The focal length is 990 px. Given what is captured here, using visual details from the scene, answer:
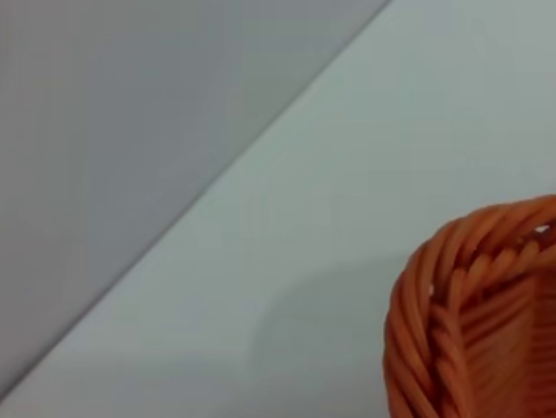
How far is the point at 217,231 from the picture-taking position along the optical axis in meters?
0.318

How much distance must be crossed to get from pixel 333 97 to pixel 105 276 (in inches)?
3.99

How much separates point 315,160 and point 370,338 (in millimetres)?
64

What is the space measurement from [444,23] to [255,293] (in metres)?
0.123

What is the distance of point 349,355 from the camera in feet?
0.975

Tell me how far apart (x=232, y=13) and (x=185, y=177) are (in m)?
0.058

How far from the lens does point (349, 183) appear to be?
32.5 centimetres

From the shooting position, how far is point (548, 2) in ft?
1.174

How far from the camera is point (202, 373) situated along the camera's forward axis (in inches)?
11.65

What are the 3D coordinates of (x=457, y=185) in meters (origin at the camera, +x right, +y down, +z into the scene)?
(0.058, -0.008, 0.323)

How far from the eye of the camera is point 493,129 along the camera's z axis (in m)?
0.333

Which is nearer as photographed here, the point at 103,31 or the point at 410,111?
the point at 103,31

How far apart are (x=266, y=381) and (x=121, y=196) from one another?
6.9 cm

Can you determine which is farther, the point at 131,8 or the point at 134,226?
the point at 134,226

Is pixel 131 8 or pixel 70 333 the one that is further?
pixel 70 333

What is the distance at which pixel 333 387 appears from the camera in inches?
11.53

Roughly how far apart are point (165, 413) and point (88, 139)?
0.291 ft

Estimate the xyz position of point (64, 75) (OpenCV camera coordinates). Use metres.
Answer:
(-0.049, -0.030, 0.225)

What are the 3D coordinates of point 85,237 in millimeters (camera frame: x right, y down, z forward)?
(-54, 8, 278)

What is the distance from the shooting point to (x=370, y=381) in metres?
0.294

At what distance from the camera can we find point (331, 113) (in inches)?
13.32
